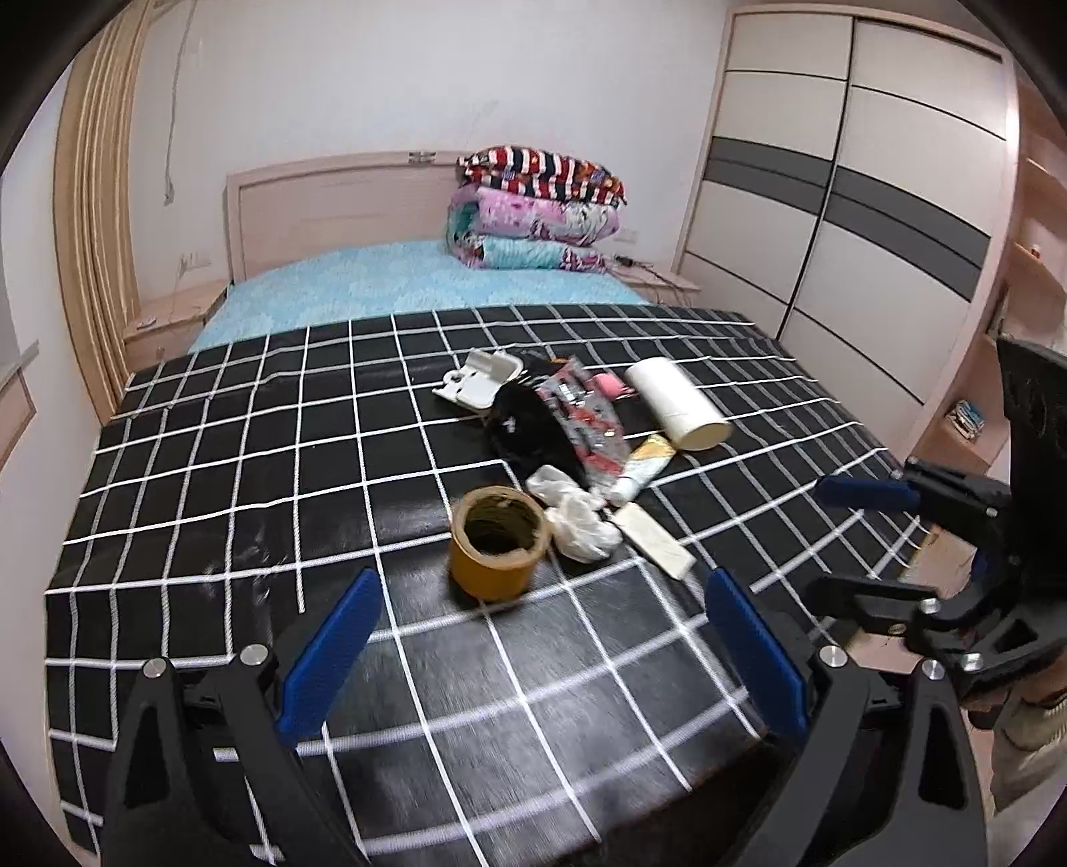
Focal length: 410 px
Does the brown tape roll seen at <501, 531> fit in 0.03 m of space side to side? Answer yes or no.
No
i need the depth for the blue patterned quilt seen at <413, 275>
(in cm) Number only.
131
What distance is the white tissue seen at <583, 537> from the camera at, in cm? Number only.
22
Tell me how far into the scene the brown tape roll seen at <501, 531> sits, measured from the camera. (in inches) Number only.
9
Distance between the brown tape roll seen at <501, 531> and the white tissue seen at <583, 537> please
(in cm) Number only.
4
